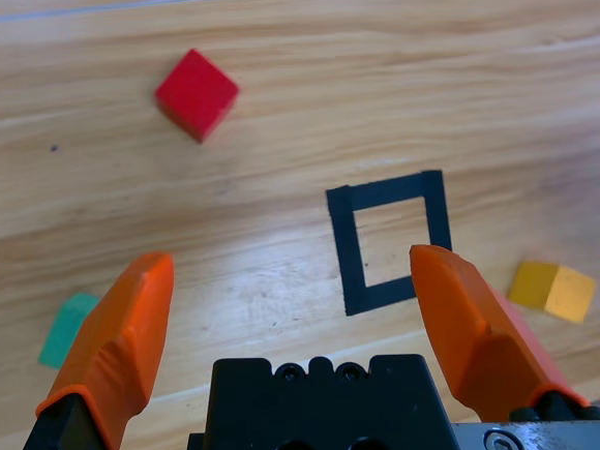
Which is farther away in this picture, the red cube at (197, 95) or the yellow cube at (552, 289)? yellow cube
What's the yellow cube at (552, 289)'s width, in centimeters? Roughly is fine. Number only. 4
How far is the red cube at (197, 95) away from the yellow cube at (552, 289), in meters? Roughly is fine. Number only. 0.31
